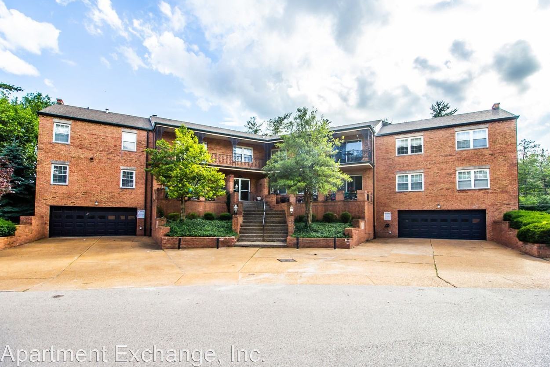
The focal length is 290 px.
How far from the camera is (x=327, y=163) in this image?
52.7 feet

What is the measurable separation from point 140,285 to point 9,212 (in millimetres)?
16689

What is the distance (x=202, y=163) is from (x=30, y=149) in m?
17.6

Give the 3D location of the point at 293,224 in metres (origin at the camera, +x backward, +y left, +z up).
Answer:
(-15.90, -1.00, -2.23)

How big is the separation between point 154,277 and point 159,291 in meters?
1.84

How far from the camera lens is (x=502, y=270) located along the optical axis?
9.20m

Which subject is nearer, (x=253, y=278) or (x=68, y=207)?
(x=253, y=278)

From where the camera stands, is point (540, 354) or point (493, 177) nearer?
point (540, 354)

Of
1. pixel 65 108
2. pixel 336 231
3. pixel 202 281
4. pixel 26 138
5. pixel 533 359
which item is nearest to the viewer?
pixel 533 359

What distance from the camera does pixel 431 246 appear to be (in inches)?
612

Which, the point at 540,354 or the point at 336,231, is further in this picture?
the point at 336,231

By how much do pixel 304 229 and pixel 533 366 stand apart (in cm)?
1330

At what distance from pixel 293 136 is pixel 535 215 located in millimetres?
12829

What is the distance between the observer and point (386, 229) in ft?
67.8

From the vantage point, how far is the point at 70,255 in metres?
12.2

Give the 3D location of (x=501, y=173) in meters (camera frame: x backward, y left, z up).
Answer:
(-17.89, -13.75, 0.62)

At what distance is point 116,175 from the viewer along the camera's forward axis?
1937 centimetres

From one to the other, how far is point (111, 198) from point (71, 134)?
4711 millimetres

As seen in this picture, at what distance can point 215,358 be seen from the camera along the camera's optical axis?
3387mm

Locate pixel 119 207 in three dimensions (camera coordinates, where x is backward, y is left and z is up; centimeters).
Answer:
(-1925, 1017, -155)

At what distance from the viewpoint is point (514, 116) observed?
57.9ft

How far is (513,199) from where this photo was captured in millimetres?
17478

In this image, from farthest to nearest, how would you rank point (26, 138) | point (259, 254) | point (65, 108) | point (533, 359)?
point (26, 138) > point (65, 108) > point (259, 254) > point (533, 359)
